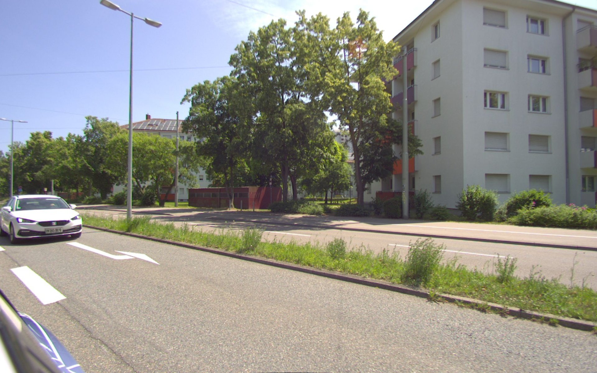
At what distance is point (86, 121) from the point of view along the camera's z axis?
47504 mm

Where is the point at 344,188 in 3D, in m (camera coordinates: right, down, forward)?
(7.89, 0.48, 48.95)

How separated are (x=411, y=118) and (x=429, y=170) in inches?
229

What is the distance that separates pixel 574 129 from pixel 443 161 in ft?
30.0

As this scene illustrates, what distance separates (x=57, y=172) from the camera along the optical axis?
58.1 meters

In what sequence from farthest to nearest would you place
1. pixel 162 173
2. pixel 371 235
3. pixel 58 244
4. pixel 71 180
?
pixel 71 180 → pixel 162 173 → pixel 371 235 → pixel 58 244

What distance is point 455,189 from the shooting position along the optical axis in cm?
2007

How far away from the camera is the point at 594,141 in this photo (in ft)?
70.8

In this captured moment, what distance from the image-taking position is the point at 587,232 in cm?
1154

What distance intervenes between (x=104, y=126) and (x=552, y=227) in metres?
57.2

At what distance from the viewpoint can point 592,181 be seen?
2171 centimetres

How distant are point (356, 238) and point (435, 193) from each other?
1339 centimetres

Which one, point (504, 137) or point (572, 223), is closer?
point (572, 223)

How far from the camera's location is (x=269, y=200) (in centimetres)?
3296

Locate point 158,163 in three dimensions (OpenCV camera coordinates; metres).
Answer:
(-15.32, -2.39, 35.07)

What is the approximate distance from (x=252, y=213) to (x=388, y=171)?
37.7 ft

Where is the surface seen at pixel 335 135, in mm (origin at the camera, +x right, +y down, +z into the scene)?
(2850, -3274, 21152)

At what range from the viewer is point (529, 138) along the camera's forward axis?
21.0 meters

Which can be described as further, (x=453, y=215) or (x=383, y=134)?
(x=383, y=134)

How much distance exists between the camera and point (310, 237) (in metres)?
11.4

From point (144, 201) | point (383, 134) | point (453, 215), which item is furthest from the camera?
point (144, 201)

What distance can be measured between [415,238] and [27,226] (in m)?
13.0
